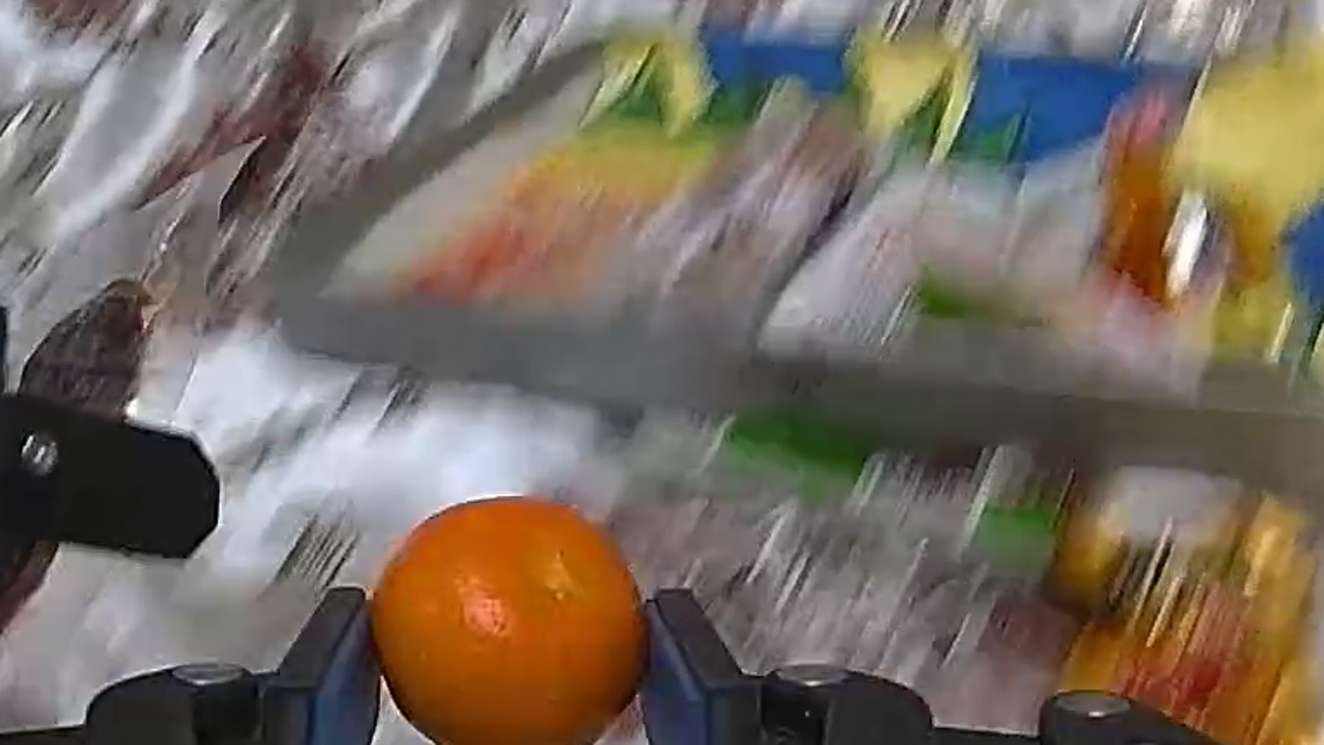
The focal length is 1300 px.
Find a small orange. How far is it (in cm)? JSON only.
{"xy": [509, 621], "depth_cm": 12.8}
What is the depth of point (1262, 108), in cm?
43.8
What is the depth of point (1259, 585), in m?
0.245
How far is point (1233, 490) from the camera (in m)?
0.277
